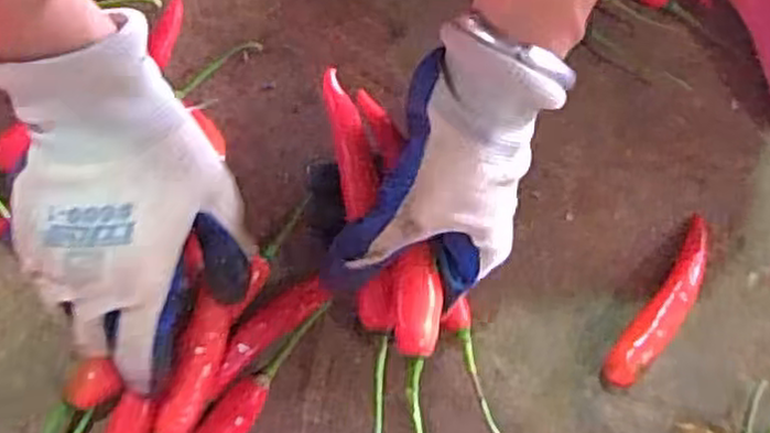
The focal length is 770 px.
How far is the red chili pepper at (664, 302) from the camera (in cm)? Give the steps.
Edges: (707, 225), (608, 386)
Physical size ≈ 9.9 cm
Apparent size = √((707 - 608)² + (386 - 225)²) = 189 px
Distance from the camera = focal length · physical size / apparent size = 770 · 9.9 / 189 = 40.3 cm
